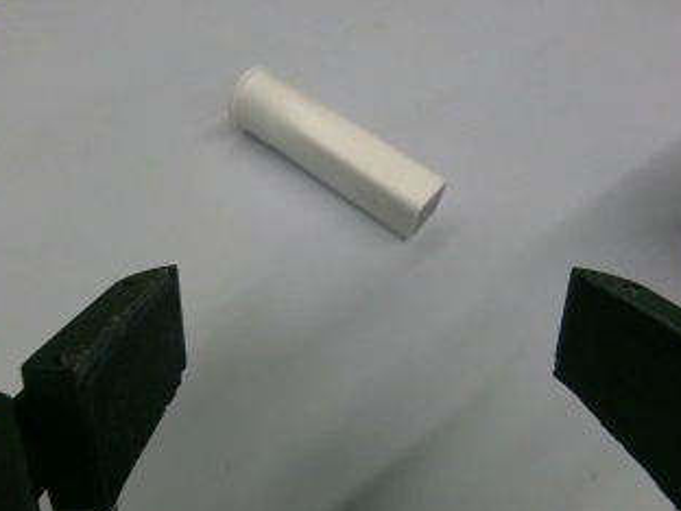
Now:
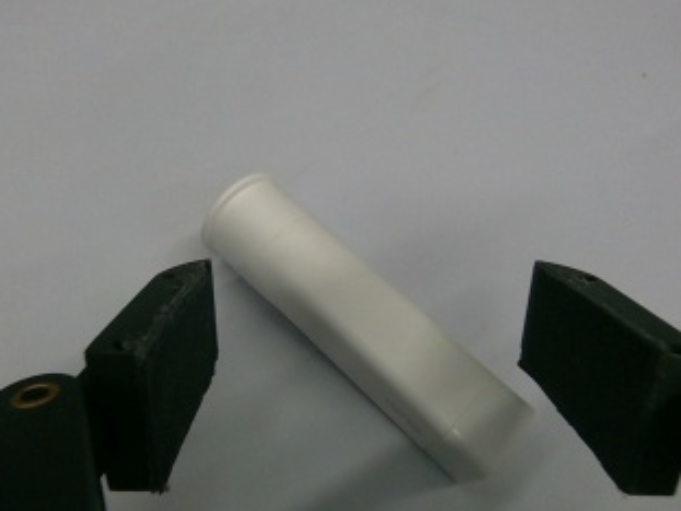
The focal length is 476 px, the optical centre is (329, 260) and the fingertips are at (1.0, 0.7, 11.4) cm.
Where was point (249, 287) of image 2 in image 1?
[263, 147]
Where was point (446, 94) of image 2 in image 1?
[394, 22]
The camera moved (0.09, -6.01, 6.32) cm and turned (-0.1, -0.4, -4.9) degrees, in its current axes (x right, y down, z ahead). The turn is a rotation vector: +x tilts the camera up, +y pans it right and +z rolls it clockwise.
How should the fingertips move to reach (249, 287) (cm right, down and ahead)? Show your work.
In image 1: (263, 147)
Lens distortion: small
Without the rotation = (263, 147) rotated by (0.1, 0.4, 4.9) degrees = (276, 141)
Disparity in y = 141 − 287 = -146 px
Pixels from centre = 141 − 260 = -119 px
Depth = (focal length × move down − pixels from centre × move ahead) / disparity = (476 × (-6.01) − (-119) × 6.32) / (-146) = (-2860.76 − (-752.08)) / (-146) = -2108.68 / (-146) = 14.4 cm
Right of the camera = (x − centre x) × depth / focal length = (249 − 329) × 14.4 / 476 = -2.4 cm
Down from the camera = (y − centre y) × depth / focal length = (287 − 260) × 14.4 / 476 = 0.8 cm
From the fingertips = (right, down, depth) − fingertips = (-2.4, 0.8, 14.4) − (1.0, 0.7, 11.4) = (-3.4, 0.1, 3.0) cm
If I closed now, would that point be between the fingertips? no
